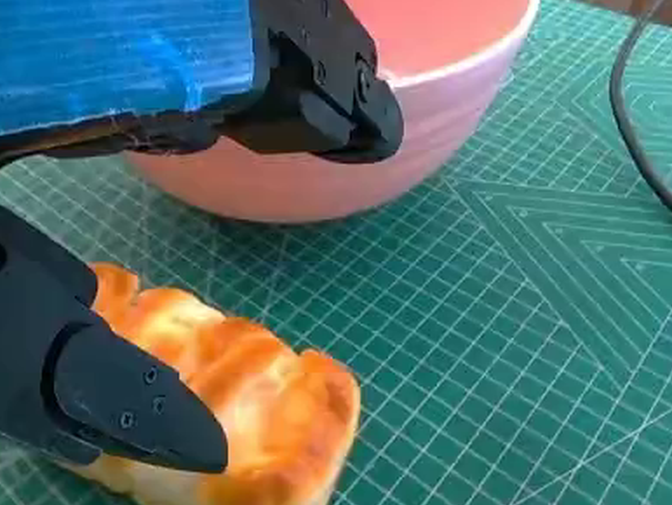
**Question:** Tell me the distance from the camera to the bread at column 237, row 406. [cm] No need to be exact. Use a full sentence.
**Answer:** Measured from the camera, the bread at column 237, row 406 is 18 cm away.

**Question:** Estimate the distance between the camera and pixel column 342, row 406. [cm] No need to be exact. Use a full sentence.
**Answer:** The distance from the camera to pixel column 342, row 406 comes out to 20 cm.

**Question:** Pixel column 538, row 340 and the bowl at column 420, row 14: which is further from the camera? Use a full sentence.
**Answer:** Comparing pixel column 538, row 340 with the bowl at column 420, row 14, the object at greater depth is the bowl at column 420, row 14.

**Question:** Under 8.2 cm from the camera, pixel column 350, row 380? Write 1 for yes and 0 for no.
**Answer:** 0

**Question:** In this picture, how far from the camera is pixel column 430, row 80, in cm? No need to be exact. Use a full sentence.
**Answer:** From the look of it, pixel column 430, row 80 is 20 cm from the camera.

